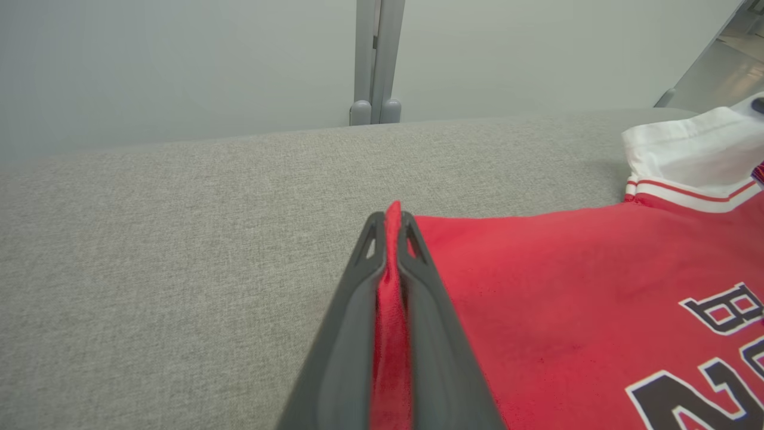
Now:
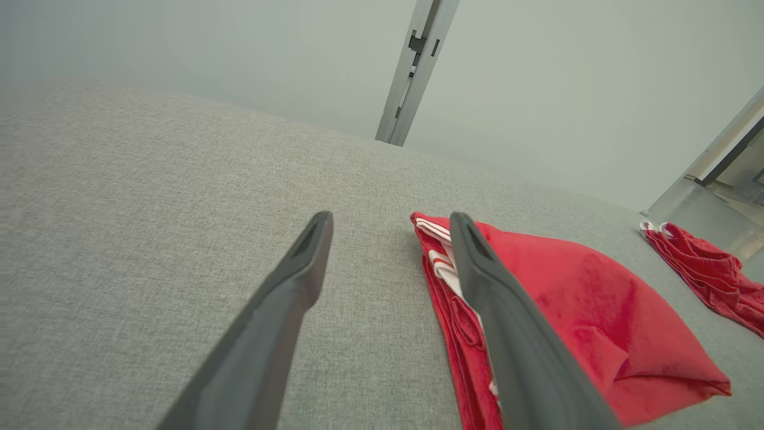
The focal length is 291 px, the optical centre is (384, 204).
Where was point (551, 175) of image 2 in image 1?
[573, 78]
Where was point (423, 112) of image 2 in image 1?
[408, 46]
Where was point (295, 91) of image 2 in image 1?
[229, 71]
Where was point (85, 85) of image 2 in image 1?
out of view
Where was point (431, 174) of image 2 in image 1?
[479, 178]
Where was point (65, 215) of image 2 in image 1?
out of view
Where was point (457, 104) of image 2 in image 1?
[450, 21]
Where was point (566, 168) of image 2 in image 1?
[589, 65]
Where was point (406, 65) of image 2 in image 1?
out of view
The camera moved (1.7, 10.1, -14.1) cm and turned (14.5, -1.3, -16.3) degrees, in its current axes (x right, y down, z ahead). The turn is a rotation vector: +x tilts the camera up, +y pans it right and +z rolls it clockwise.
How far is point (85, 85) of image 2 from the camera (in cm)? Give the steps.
Match in image 1: out of view, so can't triangulate
Depth by eye ≈ 31.6 cm
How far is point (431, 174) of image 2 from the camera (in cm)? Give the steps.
Match in image 1: (479, 178)
Lens distortion: small
Without the rotation = (479, 178) rotated by (-14.5, 1.3, 16.3) degrees = (481, 281)
Disparity in y = 281 − 174 = 107 px
Pixels from centre = 281 − 204 = 77 px
Depth = (focal length × move down − pixels from centre × move ahead) / disparity = (291 × 10.1 − 77 × (-14.1)) / 107 = (2939.1 − (-1085.7)) / 107 = 4024.8 / 107 = 37.6 cm
